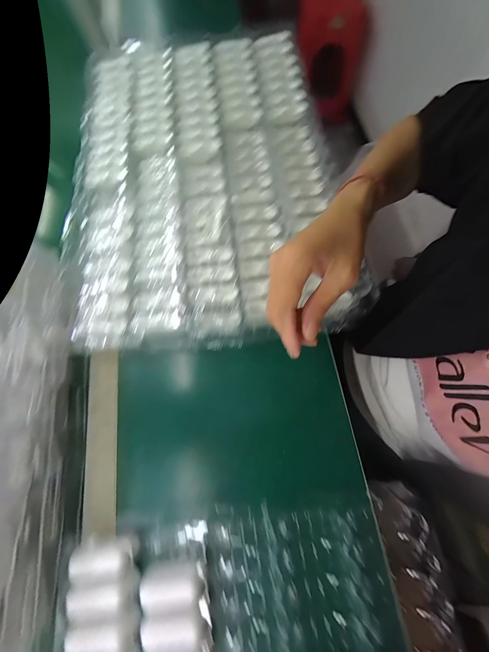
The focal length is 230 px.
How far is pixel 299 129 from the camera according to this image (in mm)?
386

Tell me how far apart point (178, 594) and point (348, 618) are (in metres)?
0.170

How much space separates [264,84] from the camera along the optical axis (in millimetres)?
398

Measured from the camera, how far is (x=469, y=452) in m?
0.210

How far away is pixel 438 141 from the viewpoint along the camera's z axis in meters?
0.210

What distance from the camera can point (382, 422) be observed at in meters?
0.352

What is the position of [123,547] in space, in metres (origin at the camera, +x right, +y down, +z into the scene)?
(-0.132, 0.242, 0.247)

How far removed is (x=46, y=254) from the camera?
1.000 feet

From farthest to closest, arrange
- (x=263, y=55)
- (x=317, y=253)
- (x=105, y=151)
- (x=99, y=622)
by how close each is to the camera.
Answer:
(x=263, y=55) > (x=105, y=151) > (x=99, y=622) > (x=317, y=253)

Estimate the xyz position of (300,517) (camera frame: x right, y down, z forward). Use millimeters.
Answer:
(64, 217, 257)

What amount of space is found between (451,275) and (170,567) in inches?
15.04

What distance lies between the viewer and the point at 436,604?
0.225 m

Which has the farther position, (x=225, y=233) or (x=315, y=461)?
(x=225, y=233)

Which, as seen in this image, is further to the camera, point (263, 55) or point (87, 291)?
point (263, 55)

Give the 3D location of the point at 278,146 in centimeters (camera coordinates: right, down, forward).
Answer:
(5.8, -31.0, 39.0)

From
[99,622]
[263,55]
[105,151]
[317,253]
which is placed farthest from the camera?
[263,55]

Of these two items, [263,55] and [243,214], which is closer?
[243,214]

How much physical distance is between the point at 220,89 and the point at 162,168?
191 mm

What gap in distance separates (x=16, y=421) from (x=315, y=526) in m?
0.360

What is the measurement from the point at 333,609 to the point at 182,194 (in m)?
0.546

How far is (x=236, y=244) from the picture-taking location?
32.6 cm

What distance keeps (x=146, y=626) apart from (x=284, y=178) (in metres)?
0.567

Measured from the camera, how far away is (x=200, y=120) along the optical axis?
0.389 meters
